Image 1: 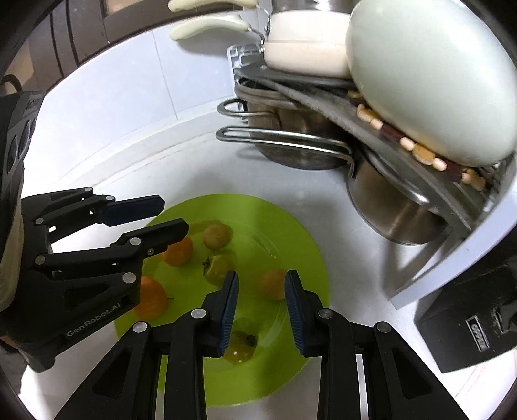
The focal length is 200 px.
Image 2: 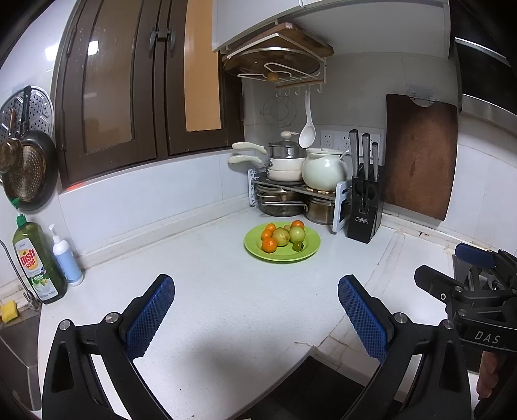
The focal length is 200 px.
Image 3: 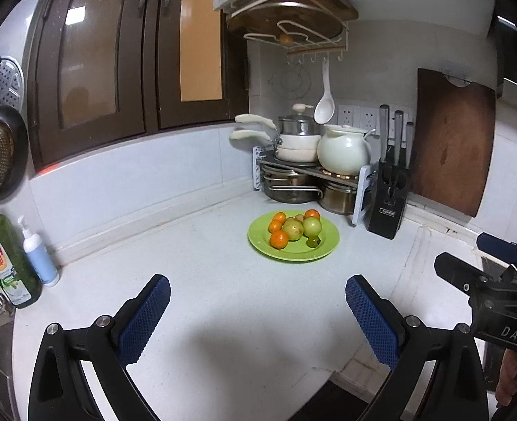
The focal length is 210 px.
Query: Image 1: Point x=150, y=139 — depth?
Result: Approx. 0.319 m
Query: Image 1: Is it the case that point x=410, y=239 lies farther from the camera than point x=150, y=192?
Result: No
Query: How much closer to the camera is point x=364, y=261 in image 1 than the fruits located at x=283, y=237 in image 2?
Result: 0.353 m
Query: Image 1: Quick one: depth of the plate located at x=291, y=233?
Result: Approx. 0.194 m
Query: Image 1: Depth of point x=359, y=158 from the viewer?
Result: Approx. 0.190 m
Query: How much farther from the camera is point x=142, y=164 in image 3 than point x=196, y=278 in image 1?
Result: 0.319 m
